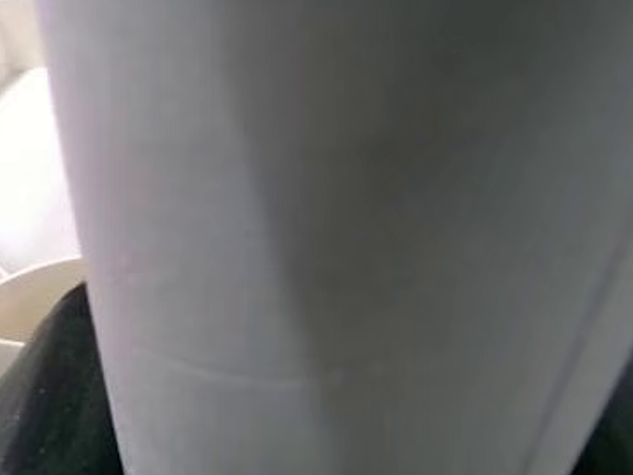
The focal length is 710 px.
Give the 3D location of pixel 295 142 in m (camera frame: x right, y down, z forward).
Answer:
(-0.002, -0.007, 0.050)

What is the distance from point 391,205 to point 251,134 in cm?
1.1

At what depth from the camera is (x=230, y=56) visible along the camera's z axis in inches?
1.89

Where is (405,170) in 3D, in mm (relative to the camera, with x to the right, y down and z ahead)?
(6, -5, 51)

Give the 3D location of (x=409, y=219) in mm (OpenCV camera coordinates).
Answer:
(7, -1, 53)

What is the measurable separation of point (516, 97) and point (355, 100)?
0.035ft

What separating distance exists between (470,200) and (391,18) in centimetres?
1.5

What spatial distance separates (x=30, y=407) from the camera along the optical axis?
59 mm

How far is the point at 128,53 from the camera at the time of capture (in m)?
0.050

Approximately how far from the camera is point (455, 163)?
51mm

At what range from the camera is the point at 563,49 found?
4.8 centimetres

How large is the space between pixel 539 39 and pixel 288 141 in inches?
0.69

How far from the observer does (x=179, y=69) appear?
4.9 centimetres

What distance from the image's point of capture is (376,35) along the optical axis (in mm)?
46

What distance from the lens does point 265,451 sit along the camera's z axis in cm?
5.4

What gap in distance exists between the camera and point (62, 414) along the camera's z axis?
0.193ft
